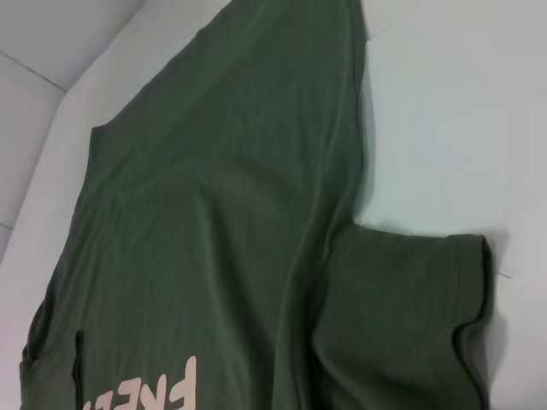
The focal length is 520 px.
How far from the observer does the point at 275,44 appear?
51.7 cm

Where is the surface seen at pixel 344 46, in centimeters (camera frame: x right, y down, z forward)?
(5.4, -13.0, 42.0)

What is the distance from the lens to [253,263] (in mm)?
376

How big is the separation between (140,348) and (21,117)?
2.921ft

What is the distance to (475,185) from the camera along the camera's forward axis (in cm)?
27.3

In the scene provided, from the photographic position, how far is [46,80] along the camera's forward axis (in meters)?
1.214

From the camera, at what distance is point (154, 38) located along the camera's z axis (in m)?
0.869

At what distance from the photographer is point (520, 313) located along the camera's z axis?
0.229 metres

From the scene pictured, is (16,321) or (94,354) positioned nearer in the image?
(94,354)

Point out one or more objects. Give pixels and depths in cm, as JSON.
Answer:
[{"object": "shirt", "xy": [214, 213], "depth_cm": 45.4}]

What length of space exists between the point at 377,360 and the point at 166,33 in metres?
0.707

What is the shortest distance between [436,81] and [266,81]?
20.6 centimetres

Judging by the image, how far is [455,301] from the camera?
0.248 metres

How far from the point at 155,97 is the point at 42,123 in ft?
1.904

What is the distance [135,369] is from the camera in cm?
43.3

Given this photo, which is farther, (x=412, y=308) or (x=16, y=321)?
(x=16, y=321)

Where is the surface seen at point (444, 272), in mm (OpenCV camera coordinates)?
(83, 32, 259)

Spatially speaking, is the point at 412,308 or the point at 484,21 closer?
the point at 412,308
